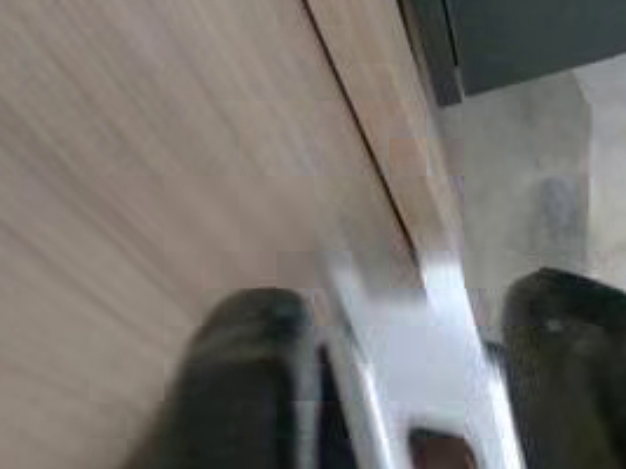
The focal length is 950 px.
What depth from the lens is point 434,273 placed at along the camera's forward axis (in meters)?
0.43

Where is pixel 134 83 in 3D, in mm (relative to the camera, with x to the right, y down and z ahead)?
(-47, -40, 252)

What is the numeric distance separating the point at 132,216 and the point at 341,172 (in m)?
0.07

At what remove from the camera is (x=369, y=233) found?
37.6 centimetres

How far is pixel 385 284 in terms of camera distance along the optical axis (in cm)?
42.9

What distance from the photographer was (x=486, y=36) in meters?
0.53

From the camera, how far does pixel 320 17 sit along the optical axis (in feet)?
0.84

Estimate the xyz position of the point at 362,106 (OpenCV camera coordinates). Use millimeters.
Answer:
(15, -39, 297)

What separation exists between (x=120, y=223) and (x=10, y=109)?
0.08 metres

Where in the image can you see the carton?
[444,427]

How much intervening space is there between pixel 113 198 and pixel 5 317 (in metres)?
0.11

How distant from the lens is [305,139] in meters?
0.30

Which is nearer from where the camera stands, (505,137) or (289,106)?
(289,106)

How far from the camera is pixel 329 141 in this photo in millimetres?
305

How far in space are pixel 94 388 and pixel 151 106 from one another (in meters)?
0.27

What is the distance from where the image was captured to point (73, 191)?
299 mm
